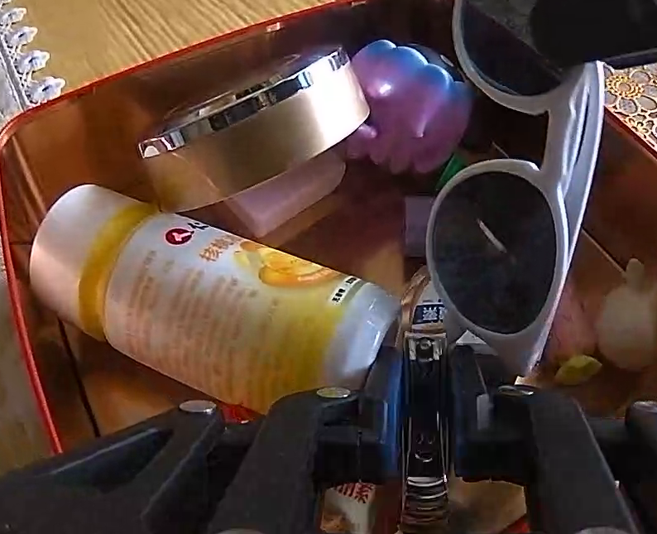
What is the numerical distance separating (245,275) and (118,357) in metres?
0.07

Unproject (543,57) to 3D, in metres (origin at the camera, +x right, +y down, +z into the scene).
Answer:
(0.050, -0.049, 0.134)

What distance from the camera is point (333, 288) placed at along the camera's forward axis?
0.504 ft

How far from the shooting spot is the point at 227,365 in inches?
6.08

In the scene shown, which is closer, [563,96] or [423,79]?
[563,96]

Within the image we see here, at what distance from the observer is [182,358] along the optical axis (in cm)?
16.0

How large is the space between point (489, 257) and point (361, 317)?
40 millimetres

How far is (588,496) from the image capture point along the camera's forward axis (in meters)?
0.07

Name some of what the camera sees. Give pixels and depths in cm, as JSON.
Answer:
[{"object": "nail clipper", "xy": [426, 445], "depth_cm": 11.5}, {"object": "white sunglasses", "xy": [517, 176], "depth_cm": 15.2}, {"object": "crowded red tin", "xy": [16, 193], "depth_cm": 18.6}]

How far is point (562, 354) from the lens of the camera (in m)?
0.18

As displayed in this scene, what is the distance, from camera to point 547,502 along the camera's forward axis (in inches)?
2.69

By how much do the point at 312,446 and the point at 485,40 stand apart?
110mm

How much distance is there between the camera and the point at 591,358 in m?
0.17

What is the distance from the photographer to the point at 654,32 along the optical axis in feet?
0.32

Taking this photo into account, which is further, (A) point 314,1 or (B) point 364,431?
(A) point 314,1

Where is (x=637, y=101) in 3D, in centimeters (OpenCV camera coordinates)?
(15.3, -8.2, 27.4)

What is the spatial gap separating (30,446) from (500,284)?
159 mm

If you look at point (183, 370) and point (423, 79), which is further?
point (423, 79)
